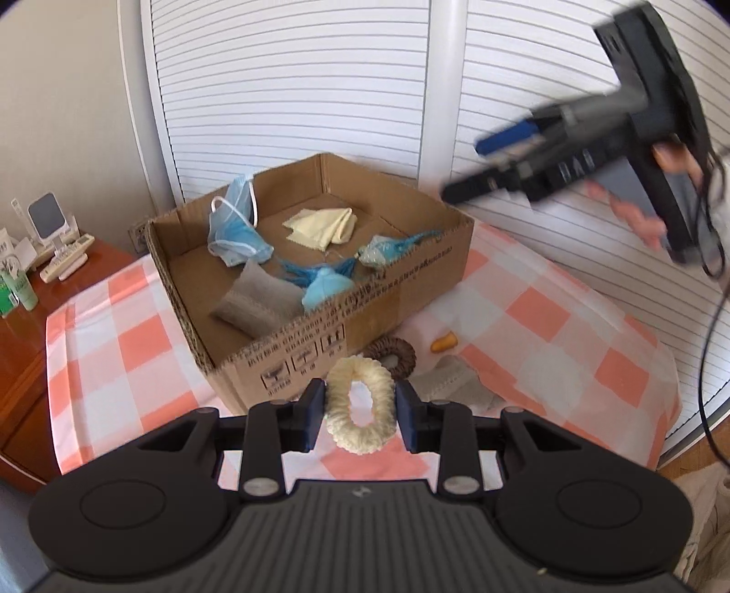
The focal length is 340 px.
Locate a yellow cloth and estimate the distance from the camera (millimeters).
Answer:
(324, 226), 336 millimeters

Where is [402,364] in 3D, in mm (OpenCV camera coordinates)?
(30, 43, 248)

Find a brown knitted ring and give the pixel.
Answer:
(392, 358)

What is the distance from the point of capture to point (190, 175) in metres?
0.755

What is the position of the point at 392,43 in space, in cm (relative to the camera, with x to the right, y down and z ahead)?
(4.1, -36.4, 36.8)

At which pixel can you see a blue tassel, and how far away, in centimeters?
[301,272], 30.6 centimeters

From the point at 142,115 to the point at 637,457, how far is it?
1095 millimetres

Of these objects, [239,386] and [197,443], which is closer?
[197,443]

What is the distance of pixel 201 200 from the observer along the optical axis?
0.331m

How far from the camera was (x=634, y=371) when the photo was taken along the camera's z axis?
24.6 centimetres

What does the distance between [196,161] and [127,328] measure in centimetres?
59.2

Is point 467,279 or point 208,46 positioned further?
point 208,46

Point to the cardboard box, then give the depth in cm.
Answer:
(365,297), 22.6 cm

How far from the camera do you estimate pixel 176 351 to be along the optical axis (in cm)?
26.9

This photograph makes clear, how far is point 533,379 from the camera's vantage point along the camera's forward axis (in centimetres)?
25.0

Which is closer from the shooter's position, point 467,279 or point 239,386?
point 239,386

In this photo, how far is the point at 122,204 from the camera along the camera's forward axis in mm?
704

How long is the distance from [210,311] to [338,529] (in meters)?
0.265

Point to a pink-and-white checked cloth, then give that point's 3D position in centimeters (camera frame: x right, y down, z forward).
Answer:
(547, 329), at (17.3, 2.2, 28.7)

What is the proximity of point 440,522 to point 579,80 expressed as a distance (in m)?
0.460

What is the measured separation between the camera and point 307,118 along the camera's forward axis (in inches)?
20.35

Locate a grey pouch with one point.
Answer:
(258, 304)

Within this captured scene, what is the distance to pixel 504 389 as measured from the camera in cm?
24.5
